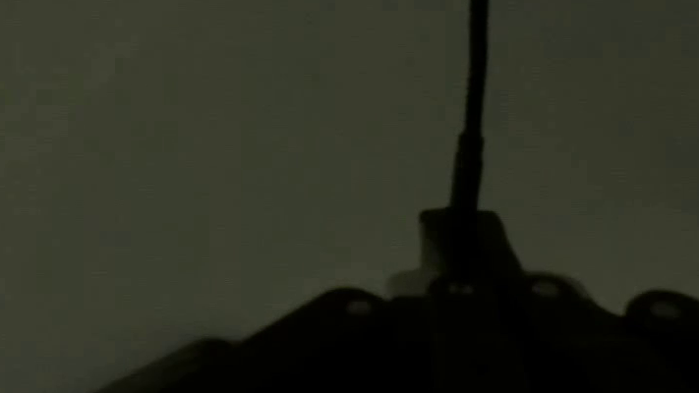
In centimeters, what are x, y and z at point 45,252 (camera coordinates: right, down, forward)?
(-11.3, 2.1, 26.7)

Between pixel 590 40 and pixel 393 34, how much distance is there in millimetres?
47

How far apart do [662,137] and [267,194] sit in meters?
0.116

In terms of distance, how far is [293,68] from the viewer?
0.618 ft

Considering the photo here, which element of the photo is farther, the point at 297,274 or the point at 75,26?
the point at 297,274

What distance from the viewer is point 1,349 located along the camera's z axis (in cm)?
33.1

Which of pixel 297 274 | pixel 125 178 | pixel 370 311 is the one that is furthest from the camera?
pixel 297 274

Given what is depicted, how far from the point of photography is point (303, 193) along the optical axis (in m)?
0.227

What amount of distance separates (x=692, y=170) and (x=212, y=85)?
0.443 ft

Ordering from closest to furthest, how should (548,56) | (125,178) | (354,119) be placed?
1. (548,56)
2. (354,119)
3. (125,178)

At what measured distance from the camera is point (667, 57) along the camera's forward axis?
174 mm

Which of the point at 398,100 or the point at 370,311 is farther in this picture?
the point at 398,100

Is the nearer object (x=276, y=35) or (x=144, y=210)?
(x=276, y=35)

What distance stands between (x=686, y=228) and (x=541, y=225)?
0.141 feet

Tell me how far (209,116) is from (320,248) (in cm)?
6.7

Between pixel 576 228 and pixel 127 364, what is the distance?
214 mm

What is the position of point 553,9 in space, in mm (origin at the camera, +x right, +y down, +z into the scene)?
(47, -43, 167)

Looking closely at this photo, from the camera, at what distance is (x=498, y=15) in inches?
6.68

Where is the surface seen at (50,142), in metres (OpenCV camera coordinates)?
(-0.092, -0.016, 0.219)

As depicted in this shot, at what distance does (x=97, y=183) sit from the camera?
9.14 inches

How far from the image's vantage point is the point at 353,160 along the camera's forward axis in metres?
0.213

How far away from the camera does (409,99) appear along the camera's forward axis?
193mm

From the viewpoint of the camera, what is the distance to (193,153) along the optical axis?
0.217 meters
